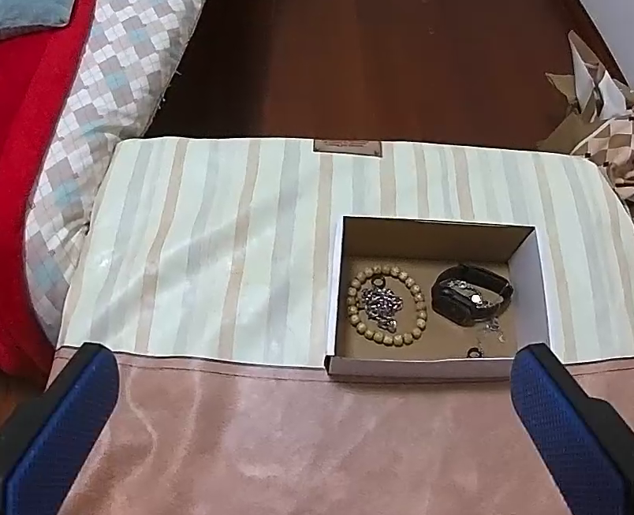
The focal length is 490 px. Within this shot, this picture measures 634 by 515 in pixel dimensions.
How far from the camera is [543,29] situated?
1295 millimetres

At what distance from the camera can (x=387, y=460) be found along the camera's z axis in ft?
1.255

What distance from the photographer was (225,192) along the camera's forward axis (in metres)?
0.492

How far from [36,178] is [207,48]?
0.918 metres

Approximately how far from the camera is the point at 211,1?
132.3 centimetres

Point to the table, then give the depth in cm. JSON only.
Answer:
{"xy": [228, 239], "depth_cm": 46.8}

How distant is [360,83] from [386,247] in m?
0.847

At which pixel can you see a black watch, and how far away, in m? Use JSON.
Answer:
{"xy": [469, 292], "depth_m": 0.443}

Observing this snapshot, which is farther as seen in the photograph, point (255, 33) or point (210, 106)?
point (255, 33)

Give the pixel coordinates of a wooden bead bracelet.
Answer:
(414, 301)

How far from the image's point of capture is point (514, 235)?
40.9 centimetres

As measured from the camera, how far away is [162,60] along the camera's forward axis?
607 millimetres

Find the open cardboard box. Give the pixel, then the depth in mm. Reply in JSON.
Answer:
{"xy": [540, 269], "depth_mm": 379}

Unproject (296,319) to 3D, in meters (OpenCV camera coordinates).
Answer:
(-0.018, 0.056, 0.436)

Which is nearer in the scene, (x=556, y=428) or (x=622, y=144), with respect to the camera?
(x=556, y=428)

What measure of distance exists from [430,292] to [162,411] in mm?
265

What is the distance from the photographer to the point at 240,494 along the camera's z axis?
368mm

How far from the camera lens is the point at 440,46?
1.237m

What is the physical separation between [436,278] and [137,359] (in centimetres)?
28.8

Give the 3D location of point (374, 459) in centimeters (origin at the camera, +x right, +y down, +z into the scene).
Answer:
(4.9, 17.2, 38.3)
